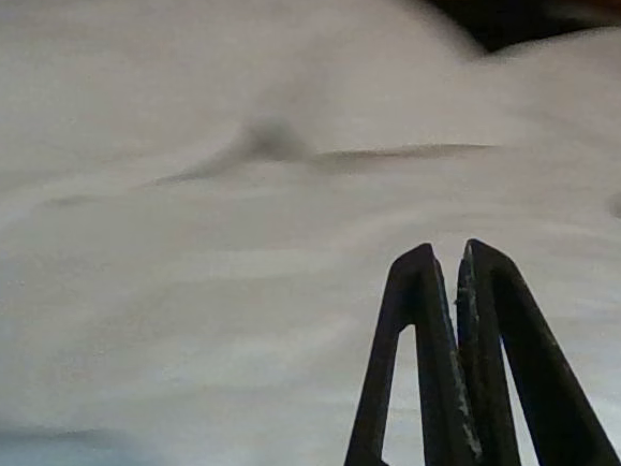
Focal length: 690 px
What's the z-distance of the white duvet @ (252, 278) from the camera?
76.3 centimetres

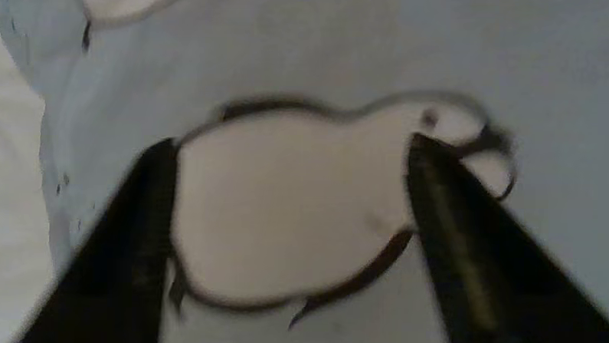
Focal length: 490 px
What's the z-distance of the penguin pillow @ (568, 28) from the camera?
17.0 centimetres

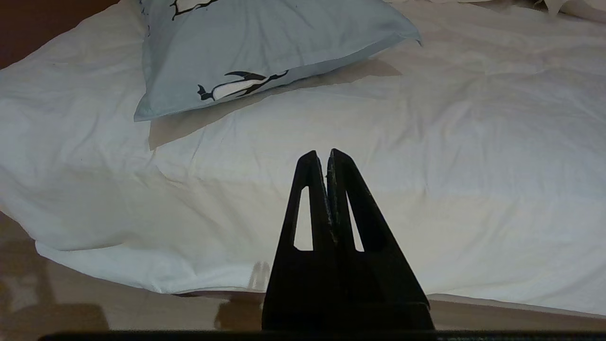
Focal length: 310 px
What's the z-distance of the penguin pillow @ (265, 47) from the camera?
37.3 centimetres

